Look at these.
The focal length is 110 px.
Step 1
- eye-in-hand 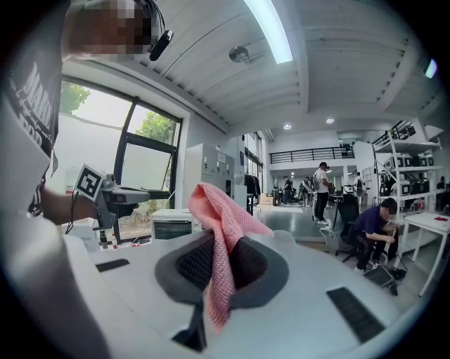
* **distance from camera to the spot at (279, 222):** 2.62 metres
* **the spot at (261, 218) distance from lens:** 3.05 metres
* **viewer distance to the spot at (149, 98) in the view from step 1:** 1.24 metres
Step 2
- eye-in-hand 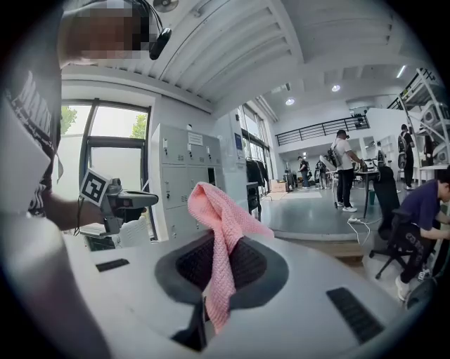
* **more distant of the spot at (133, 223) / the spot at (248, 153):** The spot at (248, 153)
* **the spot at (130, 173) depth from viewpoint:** 1.30 metres
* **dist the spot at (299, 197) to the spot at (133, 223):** 4.11 metres
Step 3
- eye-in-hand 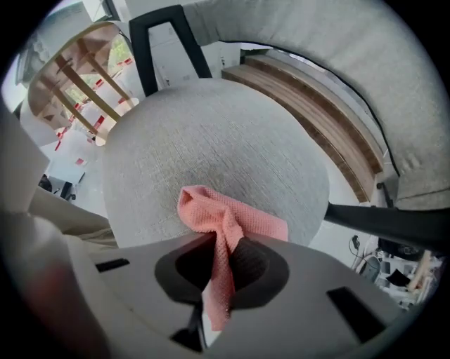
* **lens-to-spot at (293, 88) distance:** 0.68 metres
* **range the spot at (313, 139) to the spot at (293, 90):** 0.49 metres
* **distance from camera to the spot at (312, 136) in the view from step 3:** 0.62 metres
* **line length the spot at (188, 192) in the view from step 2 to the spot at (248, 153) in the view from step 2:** 3.05 metres
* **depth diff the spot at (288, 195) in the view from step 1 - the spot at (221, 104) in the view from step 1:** 3.54 metres
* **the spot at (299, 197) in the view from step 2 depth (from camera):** 3.17 metres
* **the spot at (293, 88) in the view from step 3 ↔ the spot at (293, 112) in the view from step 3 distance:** 0.34 metres
